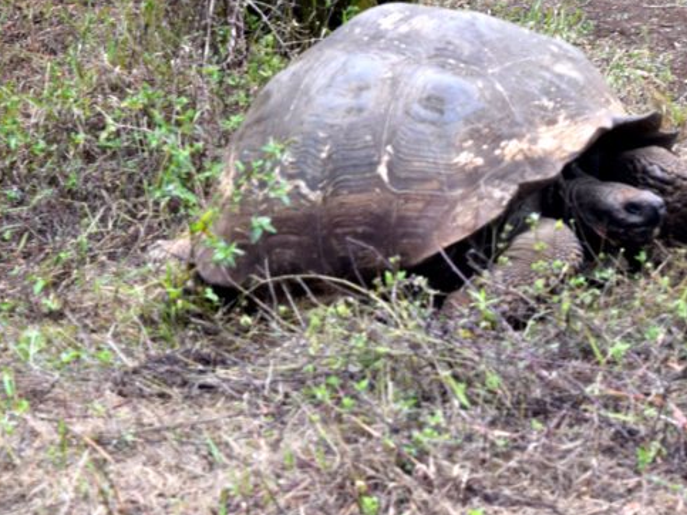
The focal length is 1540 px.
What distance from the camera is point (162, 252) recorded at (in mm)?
4994

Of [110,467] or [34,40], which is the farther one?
[34,40]

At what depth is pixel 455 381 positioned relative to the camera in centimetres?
378

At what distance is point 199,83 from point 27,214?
77cm

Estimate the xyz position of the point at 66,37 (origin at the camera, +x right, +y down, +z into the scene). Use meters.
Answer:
(-1.29, -1.03, 7.28)

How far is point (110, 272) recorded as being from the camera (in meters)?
5.06

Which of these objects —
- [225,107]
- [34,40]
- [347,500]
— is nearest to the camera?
[347,500]

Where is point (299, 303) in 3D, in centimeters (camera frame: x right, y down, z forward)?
(-13, 13, 449)

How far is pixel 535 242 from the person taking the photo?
14.1 feet

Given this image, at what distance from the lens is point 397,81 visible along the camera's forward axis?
4.45m

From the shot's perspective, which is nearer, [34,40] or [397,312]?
[397,312]

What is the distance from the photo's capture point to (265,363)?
4104 mm

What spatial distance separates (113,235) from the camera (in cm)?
537

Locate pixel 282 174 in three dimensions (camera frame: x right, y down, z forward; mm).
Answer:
(-175, -240, 4454)

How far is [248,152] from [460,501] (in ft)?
5.47

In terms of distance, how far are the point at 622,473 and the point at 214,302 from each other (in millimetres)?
1593

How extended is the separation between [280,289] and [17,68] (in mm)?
2962

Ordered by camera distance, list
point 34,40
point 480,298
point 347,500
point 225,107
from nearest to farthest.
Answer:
point 347,500, point 480,298, point 225,107, point 34,40

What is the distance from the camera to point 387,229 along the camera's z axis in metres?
4.30

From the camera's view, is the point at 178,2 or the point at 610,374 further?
the point at 178,2

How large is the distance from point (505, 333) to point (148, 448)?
98 centimetres

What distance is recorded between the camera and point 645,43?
700 cm

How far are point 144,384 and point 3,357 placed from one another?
502 mm
